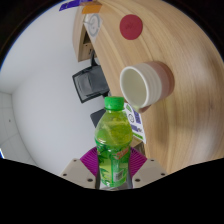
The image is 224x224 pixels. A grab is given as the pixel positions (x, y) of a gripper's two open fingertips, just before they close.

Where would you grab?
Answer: [[136, 60], [151, 107]]

